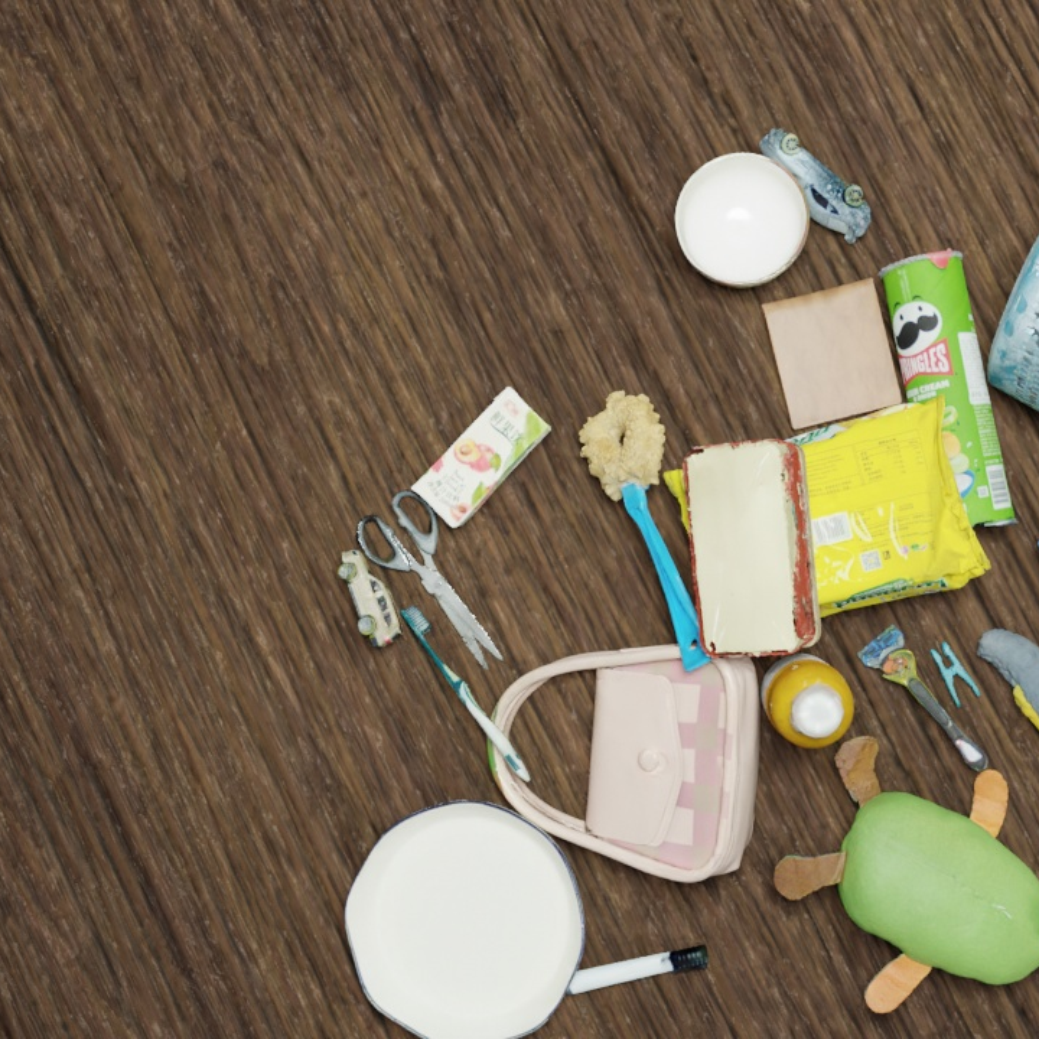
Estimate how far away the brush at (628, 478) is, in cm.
110.9
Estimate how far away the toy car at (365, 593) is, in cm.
115.7
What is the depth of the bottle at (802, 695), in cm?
105.8
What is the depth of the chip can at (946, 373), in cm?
112.4
